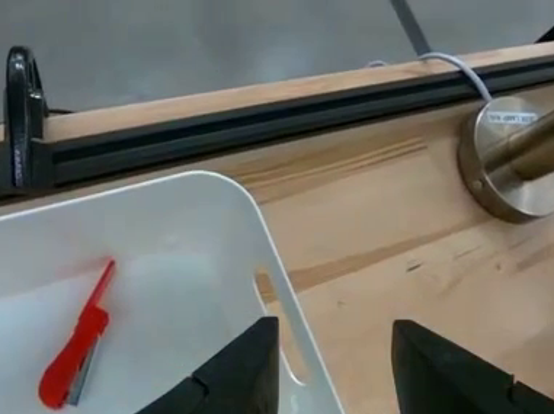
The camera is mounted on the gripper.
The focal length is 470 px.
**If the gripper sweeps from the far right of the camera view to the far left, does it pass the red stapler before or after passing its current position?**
After.

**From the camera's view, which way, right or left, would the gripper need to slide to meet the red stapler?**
Left.

